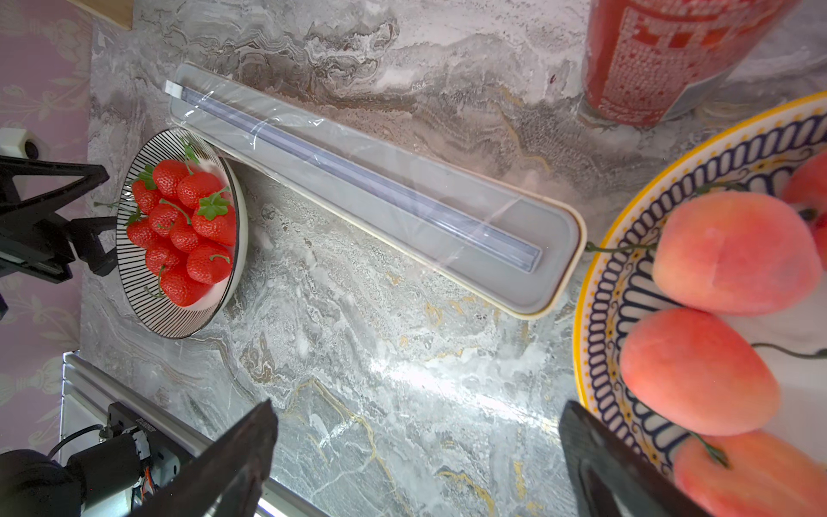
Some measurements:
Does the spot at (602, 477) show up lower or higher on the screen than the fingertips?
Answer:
Lower
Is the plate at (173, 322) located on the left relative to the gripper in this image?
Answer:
Yes
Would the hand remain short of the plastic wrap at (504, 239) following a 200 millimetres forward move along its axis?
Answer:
No
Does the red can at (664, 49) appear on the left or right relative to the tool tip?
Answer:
Right
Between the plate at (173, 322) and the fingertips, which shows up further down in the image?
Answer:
The fingertips
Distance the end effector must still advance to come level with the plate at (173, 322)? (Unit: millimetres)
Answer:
~201 millimetres
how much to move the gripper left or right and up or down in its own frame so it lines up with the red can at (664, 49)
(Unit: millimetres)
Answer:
87 millimetres right, then 102 millimetres up
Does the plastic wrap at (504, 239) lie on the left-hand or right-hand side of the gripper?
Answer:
Right
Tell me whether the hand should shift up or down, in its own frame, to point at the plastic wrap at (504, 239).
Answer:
Up
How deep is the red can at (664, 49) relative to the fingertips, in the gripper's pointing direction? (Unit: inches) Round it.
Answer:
~2 inches
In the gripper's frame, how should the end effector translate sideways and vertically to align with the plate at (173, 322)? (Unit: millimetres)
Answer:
280 millimetres left, then 127 millimetres down
